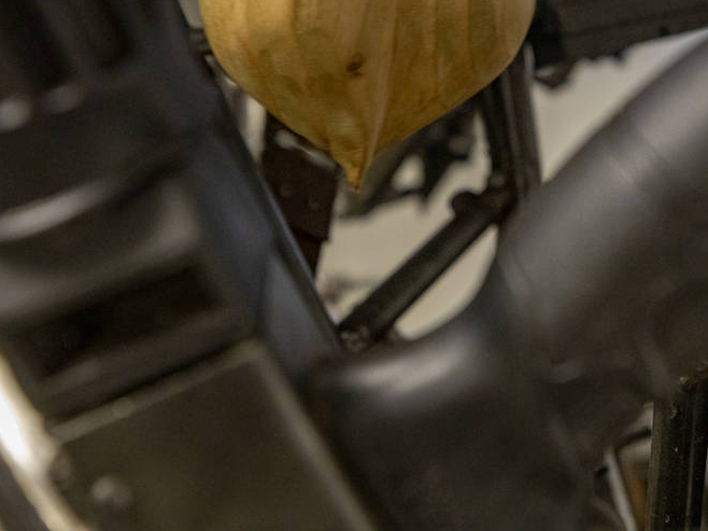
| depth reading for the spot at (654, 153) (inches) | 11.9 |
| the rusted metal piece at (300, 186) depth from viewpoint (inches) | 20.0 |
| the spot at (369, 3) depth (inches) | 14.4 |
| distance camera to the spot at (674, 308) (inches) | 12.1 |
